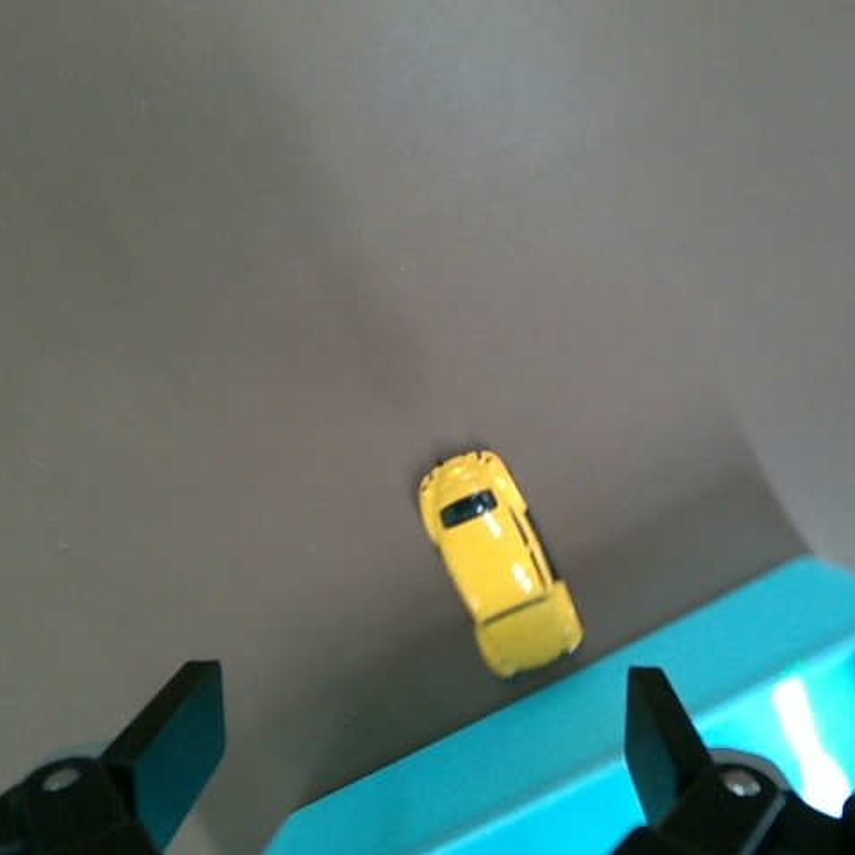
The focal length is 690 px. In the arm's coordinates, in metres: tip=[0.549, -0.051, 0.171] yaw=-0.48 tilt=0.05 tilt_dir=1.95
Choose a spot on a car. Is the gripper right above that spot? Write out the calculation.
Car: pixel (497, 567)
Where the gripper would land: (461, 537)
Offset right in the picture ≈ 0.016 m
Offset up in the picture ≈ -0.014 m
Picture right, in the arm's axes = (cos(yaw), sin(yaw)) = (cos(-0.48), sin(-0.48)) = (0.887, -0.462)
Picture up, in the arm's axes = (-sin(yaw), cos(yaw)) = (0.462, 0.887)
Move = offset right × picture right + offset up × picture up = 0.016 × (0.887, -0.462) + (-0.014) × (0.462, 0.887) = (0.008, -0.020) m
Goal = tip + move = (0.549, -0.051) + (0.008, -0.020) = (0.557, -0.071) m
Distance to move = √(0.008² + (-0.020)²) = 0.022 m
Lined up (within 0.02 m)? 0.022 ≥ 0.02, so no
